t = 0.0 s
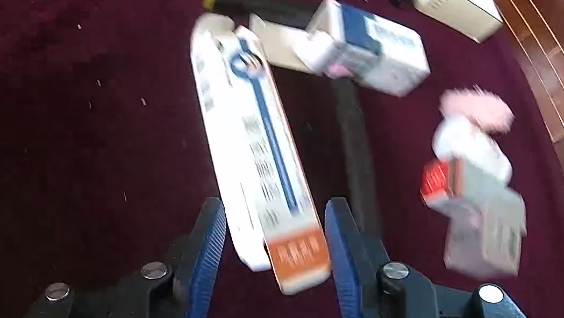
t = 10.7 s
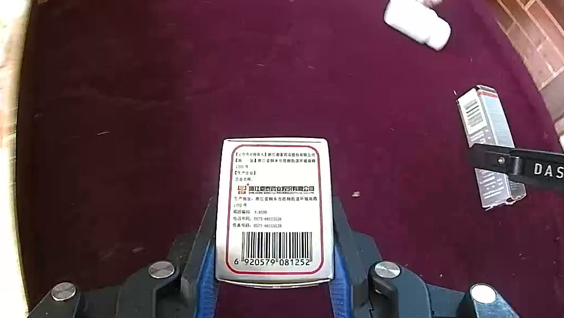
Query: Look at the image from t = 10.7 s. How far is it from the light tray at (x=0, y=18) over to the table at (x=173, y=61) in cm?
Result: approx. 14.0 cm
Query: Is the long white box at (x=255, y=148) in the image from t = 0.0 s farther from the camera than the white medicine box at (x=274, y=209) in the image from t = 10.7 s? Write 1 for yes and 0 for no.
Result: 1
